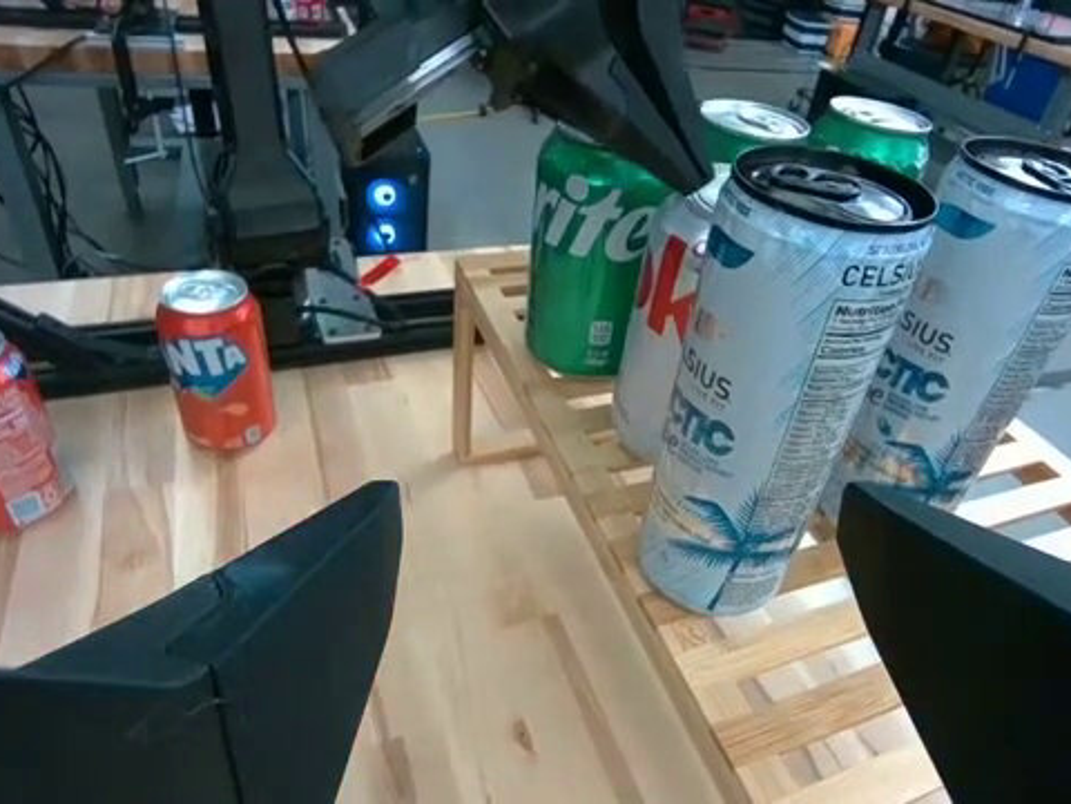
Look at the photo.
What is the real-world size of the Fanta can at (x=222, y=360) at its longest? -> around 12.8 cm
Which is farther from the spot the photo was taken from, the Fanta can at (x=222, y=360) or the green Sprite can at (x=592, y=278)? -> The Fanta can, it's more distant.
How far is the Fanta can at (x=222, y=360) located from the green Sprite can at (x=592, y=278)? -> My estimate is 28.6 cm.
